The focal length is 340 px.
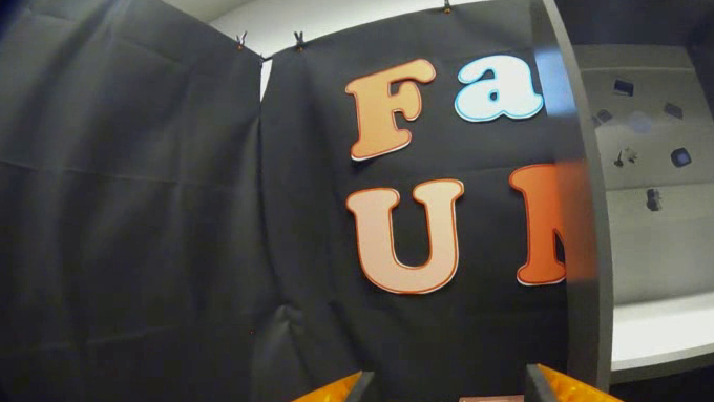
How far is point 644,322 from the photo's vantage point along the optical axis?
1.046 feet

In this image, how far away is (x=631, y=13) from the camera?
0.354 metres

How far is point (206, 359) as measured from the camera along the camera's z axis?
66.7 centimetres

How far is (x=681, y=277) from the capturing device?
1.233 feet

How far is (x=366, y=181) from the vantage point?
2.836ft

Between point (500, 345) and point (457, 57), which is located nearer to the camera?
point (500, 345)

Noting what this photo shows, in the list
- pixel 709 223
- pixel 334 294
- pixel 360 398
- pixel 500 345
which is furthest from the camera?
pixel 334 294

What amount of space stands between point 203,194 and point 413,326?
653 millimetres

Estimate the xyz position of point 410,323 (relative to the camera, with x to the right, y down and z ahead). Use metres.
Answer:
(0.119, 0.343, 0.769)

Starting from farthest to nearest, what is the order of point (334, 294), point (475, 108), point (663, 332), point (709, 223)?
point (334, 294)
point (475, 108)
point (709, 223)
point (663, 332)

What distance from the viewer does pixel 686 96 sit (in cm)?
40.3

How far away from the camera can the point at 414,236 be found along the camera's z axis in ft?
2.552

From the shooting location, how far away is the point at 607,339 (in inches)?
9.11

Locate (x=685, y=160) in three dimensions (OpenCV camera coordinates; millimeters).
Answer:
(594, -106, 398)

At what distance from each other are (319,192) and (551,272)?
0.640 meters

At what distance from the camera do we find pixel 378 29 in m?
0.992

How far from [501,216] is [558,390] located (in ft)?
2.081

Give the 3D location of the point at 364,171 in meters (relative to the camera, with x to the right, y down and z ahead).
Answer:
(0.019, -0.086, 0.873)

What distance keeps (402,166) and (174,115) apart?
634mm

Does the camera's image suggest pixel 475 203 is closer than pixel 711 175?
No

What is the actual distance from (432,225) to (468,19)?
718 millimetres

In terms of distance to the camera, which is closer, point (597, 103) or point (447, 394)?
point (597, 103)

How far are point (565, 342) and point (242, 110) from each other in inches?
44.71
